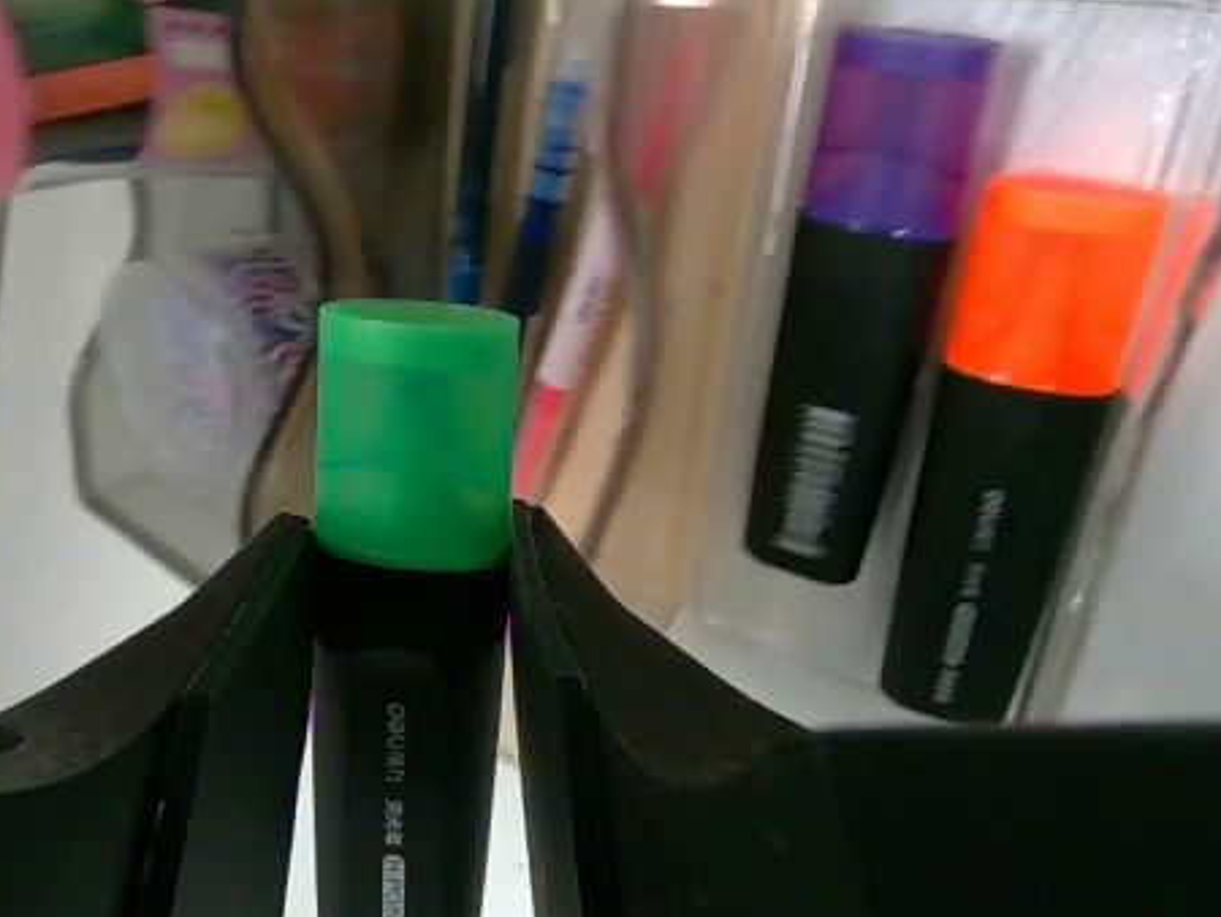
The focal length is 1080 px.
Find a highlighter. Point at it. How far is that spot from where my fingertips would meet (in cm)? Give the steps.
Where the fingertips would meet: pixel (415, 532), depth ≈ 14.9 cm
Highlighter: pixel (891, 161), depth ≈ 17.9 cm
Forward = object depth − fingertip depth = 17.9 − 14.9 = 3.0 cm
Right of the fingertips ≈ 7.8 cm
Down from the fingertips ≈ -5.8 cm
Total distance = √(forward² + right² + down²) = √(3.0² + 7.8² + (-5.8)²) = 10.2 cm
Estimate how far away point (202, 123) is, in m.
0.221
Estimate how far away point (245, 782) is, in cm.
8.7
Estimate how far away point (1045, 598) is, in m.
0.192
